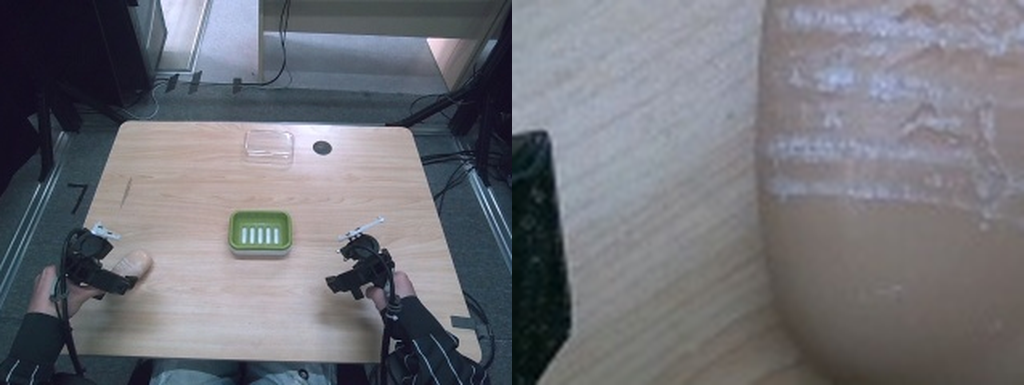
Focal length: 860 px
Who's farther from the camera here, the spot at x=680, y=49 or the peach-coloured oval soap bar seen at x=958, y=93?
The spot at x=680, y=49

Does the gap between the lens and the spot at x=986, y=311 exceed 0.2 metres? (yes/no)
No

What distance separates the spot at x=887, y=204 from the camera?
0.116 metres

